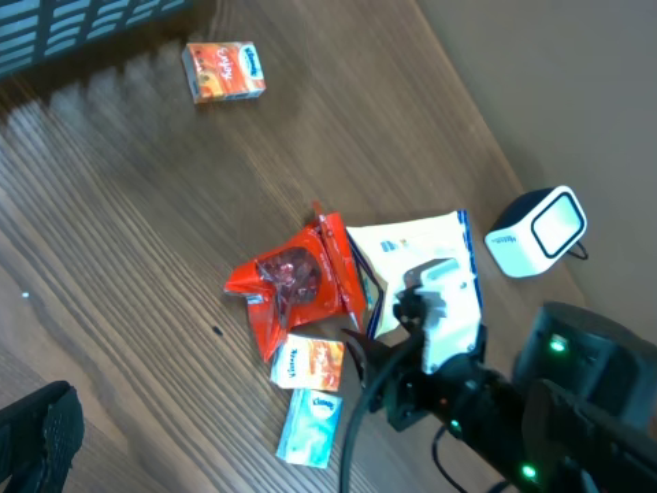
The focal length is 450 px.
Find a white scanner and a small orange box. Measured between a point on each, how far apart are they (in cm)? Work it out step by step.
White scanner: pixel (538, 229), depth ≈ 61.9 cm
Small orange box: pixel (223, 71), depth ≈ 43.5 cm
Gap across the image ≈ 43.3 cm
Depth gap = 61.9 - 43.5 = 18.4 cm
Straight-line distance = √(gap across the image² + depth gap²) = √(43.3² + 18.4²) = 47.0 cm
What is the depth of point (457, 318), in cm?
33.6
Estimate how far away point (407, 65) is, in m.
0.610
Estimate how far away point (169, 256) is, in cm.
41.9
